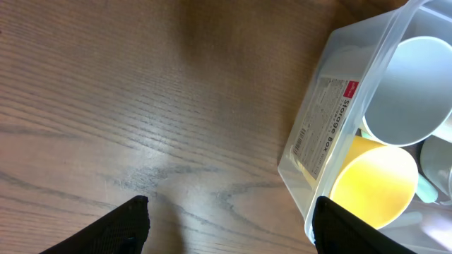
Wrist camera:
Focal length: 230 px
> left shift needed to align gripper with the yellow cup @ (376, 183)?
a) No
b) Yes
a
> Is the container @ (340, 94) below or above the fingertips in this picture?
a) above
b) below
a
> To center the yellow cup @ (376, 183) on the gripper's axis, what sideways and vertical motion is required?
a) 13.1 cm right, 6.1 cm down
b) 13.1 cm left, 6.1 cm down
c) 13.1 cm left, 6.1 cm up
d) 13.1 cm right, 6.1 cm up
a
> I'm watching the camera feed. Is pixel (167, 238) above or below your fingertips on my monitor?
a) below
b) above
a
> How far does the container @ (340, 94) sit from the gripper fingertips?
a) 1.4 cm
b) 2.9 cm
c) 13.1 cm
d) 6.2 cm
c
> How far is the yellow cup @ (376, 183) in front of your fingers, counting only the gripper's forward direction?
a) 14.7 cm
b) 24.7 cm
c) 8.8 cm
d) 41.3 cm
c
